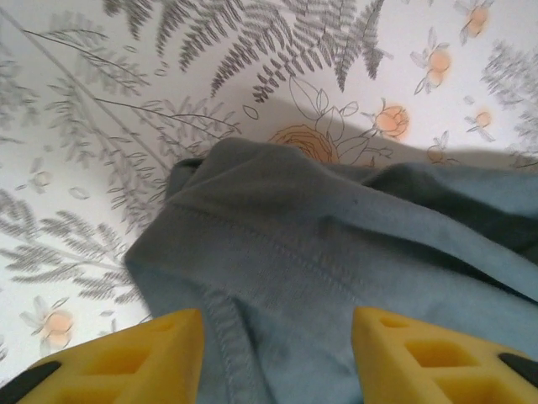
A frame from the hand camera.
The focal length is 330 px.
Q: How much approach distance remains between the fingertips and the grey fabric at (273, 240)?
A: About 3.3 centimeters
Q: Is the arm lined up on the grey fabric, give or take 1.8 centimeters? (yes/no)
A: Yes
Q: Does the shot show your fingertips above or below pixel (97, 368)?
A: Above
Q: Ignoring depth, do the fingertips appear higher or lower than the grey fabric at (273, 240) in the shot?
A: Lower
